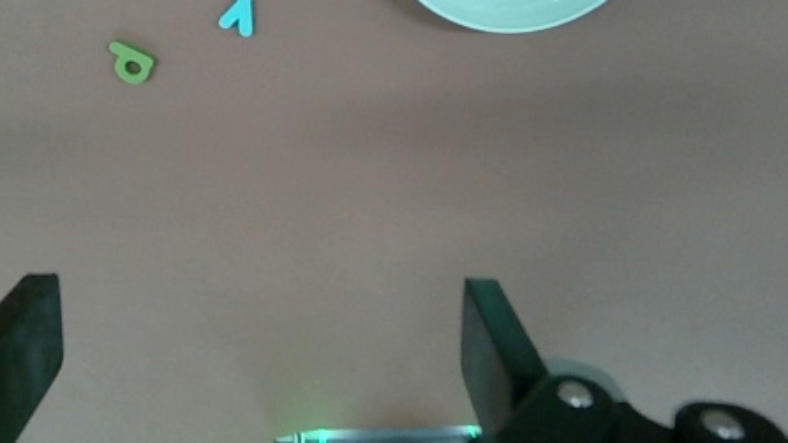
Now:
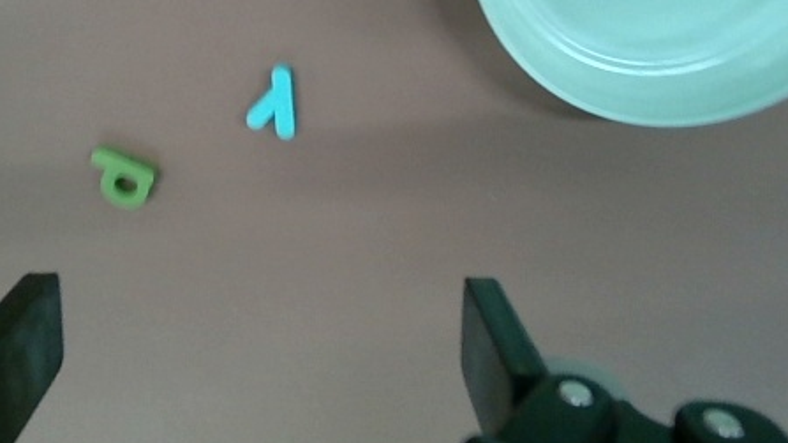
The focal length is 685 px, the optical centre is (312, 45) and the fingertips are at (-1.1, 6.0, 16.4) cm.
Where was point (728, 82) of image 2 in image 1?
[553, 3]
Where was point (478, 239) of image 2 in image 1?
[383, 117]
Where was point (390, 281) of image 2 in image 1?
[321, 148]
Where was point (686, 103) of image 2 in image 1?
[524, 17]
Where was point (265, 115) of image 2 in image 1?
[231, 19]
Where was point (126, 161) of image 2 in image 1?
[133, 51]
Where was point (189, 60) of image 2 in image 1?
out of view
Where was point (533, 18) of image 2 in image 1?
out of view
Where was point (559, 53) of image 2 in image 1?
out of view
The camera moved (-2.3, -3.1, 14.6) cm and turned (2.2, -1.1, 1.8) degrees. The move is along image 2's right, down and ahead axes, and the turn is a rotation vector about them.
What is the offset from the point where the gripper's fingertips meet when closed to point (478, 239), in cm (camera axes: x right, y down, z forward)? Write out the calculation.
Same point in image 1: (383, 117)
Lens distortion: small
Without the rotation = (383, 117) rotated by (-2.2, 1.1, -1.8) degrees = (399, 141)
Parallax in y = 141 - 239 = -98 px
Pixels from centre = 141 - 45 = 96 px
Depth = (focal length · move down - pixels from centre · move ahead) / parallax = (685 · (-3.1) - 96 · 14.6) / (-98) = (-2123.5 - 1401.6) / (-98) = -3525.1 / (-98) = 36.0 cm
Right of the camera = (x - centre x) · depth / focal length = (478 - 312) · 36.0 / 685 = 8.7 cm
Down from the camera = (y - centre y) · depth / focal length = (239 - 45) · 36.0 / 685 = 10.2 cm
Offset = (right, down, depth) - fingertips = (8.7, 10.2, 36.0) - (-1.1, 6.0, 16.4) = (9.8, 4.2, 19.6) cm
Would the fingertips close on that exact spot? no
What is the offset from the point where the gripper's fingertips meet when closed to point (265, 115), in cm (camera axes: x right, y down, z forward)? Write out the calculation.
Same point in image 1: (231, 19)
Lens distortion: small
Without the rotation = (231, 19) rotated by (-2.2, 1.1, -1.8) degrees = (244, 48)
Parallax in y = 48 - 115 = -67 px
Pixels from centre = 48 - 45 = 3 px
Depth = (focal length · move down - pixels from centre · move ahead) / parallax = (685 · (-3.1) - 3 · 14.6) / (-67) = (-2123.5 - 43.8) / (-67) = -2167.3 / (-67) = 32.3 cm
Right of the camera = (x - centre x) · depth / focal length = (265 - 312) · 32.3 / 685 = -2.2 cm
Down from the camera = (y - centre y) · depth / focal length = (115 - 45) · 32.3 / 685 = 3.3 cm
Offset = (right, down, depth) - fingertips = (-2.2, 3.3, 32.3) - (-1.1, 6.0, 16.4) = (-1.1, -2.7, 15.9) cm
Would the fingertips close on that exact spot? no
